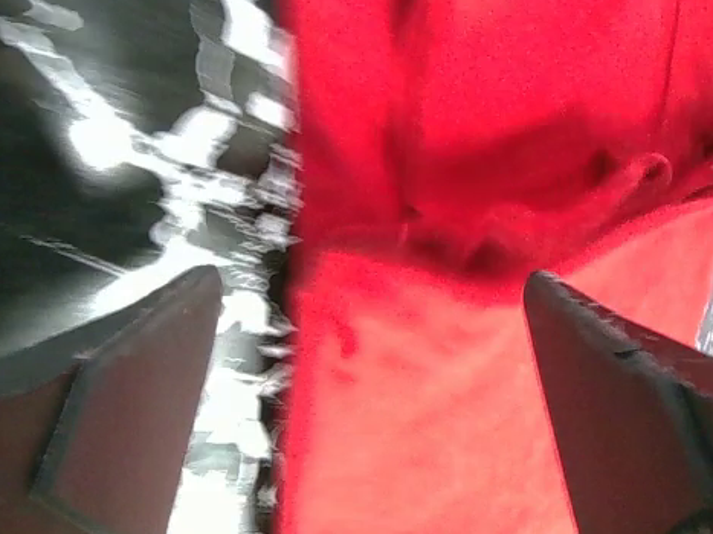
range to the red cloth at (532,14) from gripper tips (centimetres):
11.4
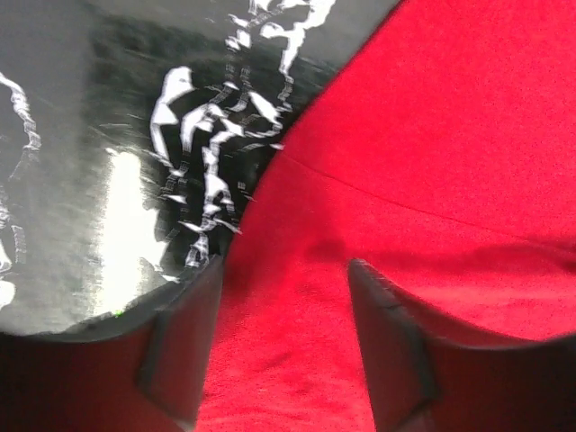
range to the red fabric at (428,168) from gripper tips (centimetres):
7.9
